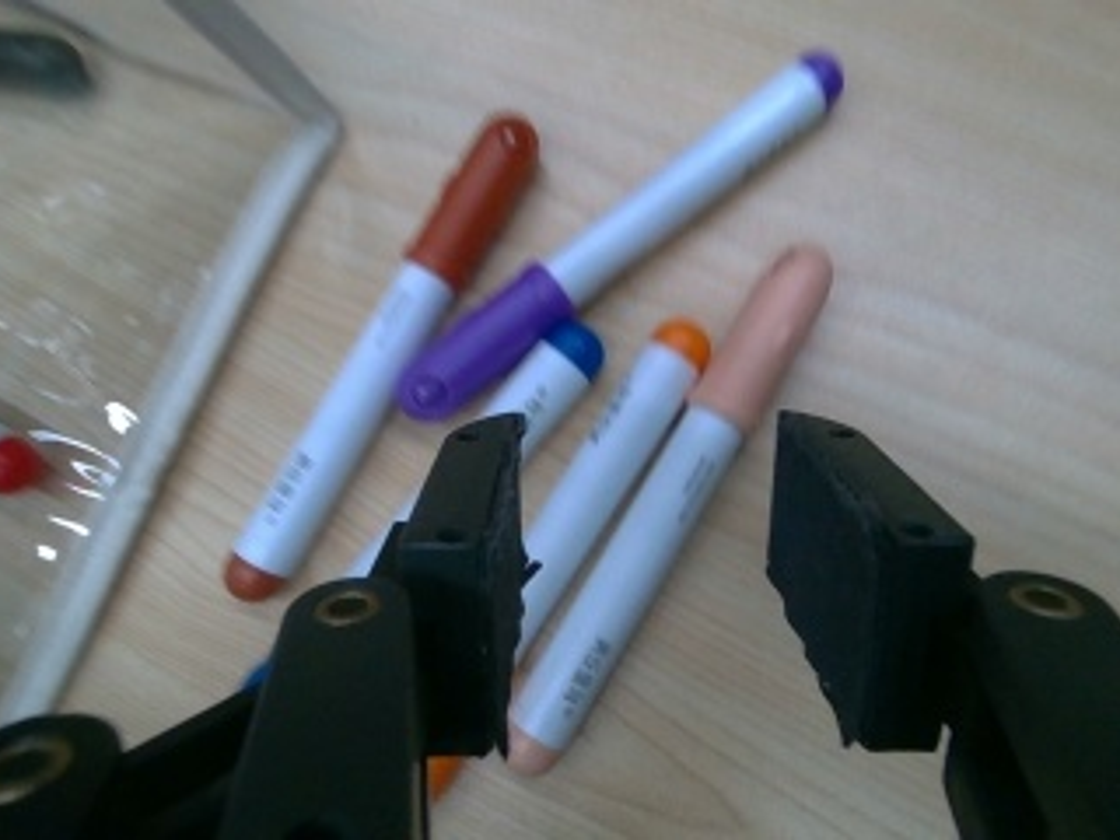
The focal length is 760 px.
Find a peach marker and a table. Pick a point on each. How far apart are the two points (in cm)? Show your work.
Peach marker: pixel (680, 481), depth ≈ 17.1 cm
Table: pixel (1069, 225), depth ≈ 18.6 cm
Offset across the image ≈ 11.5 cm
Depth offset = 18.6 - 17.1 = 1.5 cm
Distance = √(offset across the image² + depth offset²) = √(11.5² + 1.5²) = 11.6 cm
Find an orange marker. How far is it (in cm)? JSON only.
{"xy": [614, 460], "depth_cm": 17.2}
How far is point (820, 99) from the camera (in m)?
0.187
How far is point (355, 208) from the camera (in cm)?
20.6
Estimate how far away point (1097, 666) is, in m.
0.060
